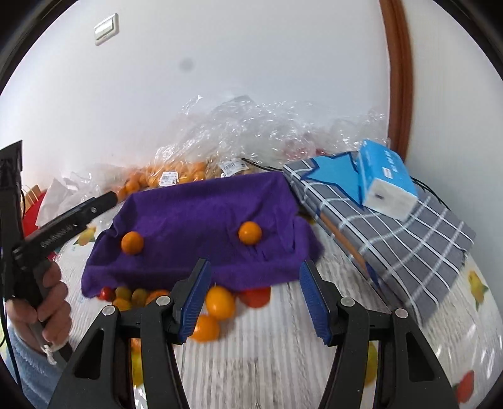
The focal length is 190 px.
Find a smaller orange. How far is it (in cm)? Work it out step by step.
Pixel: (250, 232)
Edge pixels: (238, 233), (262, 233)
Size in pixels = 262 - 238 = 24 px
Physical size ≈ 3.1 cm
Distance = focal length * physical size / size in pixels = 190 * 3.1 / 24 = 24.5 cm
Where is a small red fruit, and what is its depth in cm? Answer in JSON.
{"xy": [107, 294], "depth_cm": 20.0}
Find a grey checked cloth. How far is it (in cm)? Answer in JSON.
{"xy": [416, 257], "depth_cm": 18.7}
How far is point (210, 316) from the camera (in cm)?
17.5
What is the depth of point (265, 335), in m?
0.173
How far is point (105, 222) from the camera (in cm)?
35.9
